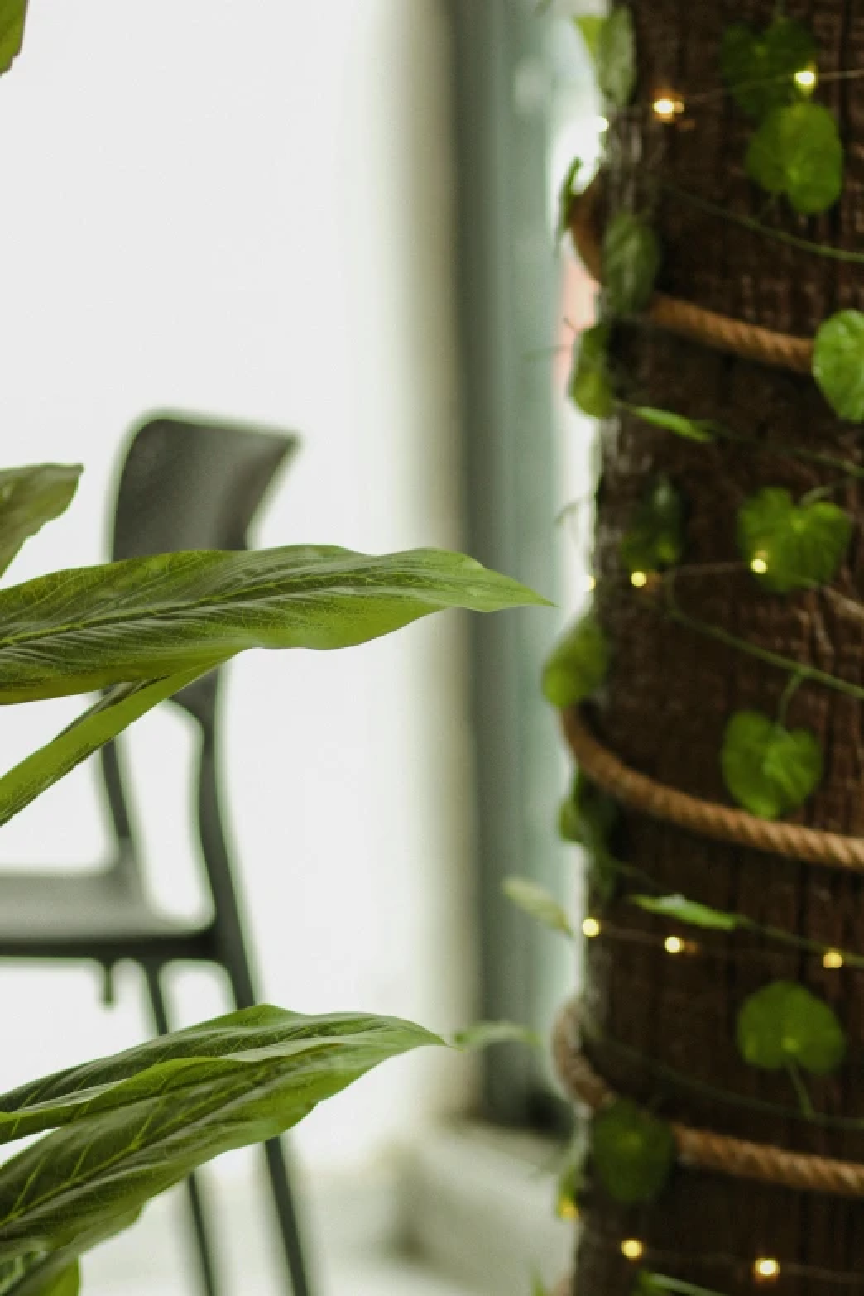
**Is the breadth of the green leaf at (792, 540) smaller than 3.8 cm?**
nope

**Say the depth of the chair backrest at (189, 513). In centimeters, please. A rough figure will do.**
It's roughly 199 cm from the lens.

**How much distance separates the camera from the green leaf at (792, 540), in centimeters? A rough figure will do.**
The depth is 137 cm.

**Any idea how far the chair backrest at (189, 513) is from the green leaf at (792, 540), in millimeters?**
It comes to 737 mm.

